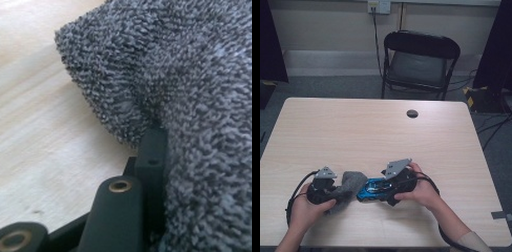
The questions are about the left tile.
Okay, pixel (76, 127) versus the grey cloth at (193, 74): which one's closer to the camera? the grey cloth at (193, 74)
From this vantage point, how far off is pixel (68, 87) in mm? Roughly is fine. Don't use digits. one hundred thirty-two millimetres
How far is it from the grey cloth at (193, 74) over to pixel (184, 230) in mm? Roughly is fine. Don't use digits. forty-three millimetres
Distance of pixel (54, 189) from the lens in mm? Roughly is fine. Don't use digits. one hundred twelve millimetres
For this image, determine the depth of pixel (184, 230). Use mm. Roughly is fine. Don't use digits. sixty-three millimetres
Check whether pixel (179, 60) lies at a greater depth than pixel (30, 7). no
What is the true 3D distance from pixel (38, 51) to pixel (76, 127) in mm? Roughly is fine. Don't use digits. forty-four millimetres
